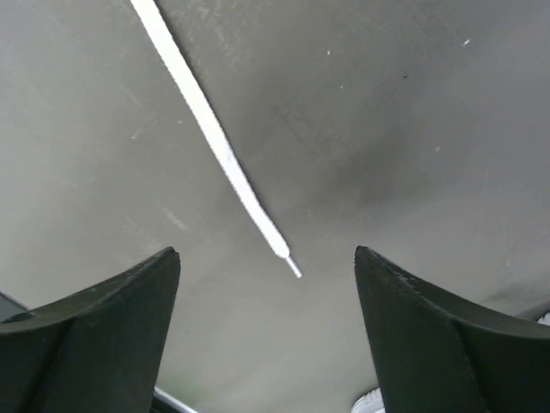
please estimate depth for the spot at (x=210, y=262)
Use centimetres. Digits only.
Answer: 19.9
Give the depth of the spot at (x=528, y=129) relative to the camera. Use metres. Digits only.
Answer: 0.143
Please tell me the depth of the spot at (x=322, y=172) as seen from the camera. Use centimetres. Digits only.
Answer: 16.2
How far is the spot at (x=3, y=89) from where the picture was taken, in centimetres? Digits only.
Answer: 15.3
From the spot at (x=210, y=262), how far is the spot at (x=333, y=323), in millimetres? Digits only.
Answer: 89
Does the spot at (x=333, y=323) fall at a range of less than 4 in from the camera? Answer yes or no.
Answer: no
